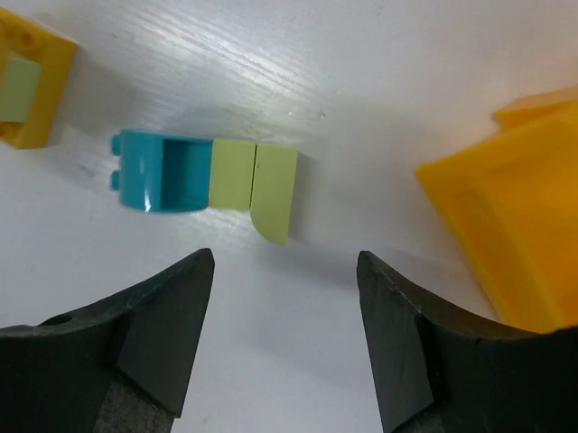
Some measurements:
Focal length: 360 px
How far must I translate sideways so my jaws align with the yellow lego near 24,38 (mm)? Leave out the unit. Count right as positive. -126
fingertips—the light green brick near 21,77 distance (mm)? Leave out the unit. 152
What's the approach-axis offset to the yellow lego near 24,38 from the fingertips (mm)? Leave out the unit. 91
